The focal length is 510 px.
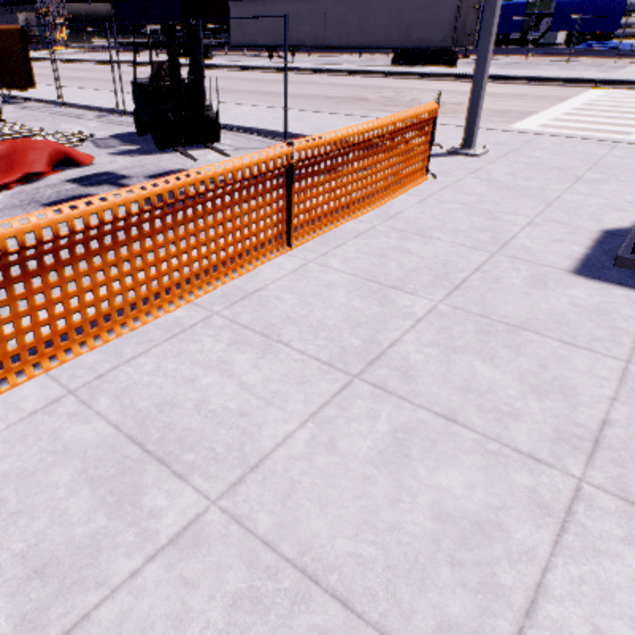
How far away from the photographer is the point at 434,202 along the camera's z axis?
6.42 m

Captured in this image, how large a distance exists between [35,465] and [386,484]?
5.79 feet

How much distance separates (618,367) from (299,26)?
3079 cm

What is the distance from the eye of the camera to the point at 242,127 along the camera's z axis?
431 inches

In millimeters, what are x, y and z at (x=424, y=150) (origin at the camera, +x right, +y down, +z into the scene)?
(1405, -2285, 7016)

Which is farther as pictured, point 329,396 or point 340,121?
point 340,121

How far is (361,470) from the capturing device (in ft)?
8.65

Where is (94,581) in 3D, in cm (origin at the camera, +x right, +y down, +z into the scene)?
(-91, 107, 201)

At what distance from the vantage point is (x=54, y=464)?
2.50 meters

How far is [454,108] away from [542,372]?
13.3m

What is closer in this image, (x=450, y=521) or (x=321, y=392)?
(x=450, y=521)

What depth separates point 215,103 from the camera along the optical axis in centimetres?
1395

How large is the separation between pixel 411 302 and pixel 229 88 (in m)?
18.7

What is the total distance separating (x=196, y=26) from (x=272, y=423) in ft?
27.1

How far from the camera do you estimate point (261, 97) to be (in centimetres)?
1715

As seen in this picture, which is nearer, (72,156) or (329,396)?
(329,396)

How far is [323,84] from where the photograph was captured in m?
20.6

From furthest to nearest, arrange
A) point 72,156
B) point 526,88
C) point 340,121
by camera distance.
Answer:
point 526,88 → point 340,121 → point 72,156

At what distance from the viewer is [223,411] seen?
293cm

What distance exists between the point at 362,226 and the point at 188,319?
258 centimetres

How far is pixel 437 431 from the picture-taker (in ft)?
9.58

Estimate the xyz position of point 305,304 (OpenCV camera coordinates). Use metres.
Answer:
(-0.12, -0.12, 4.07)

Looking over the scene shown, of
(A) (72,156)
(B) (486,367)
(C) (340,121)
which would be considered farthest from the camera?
(C) (340,121)
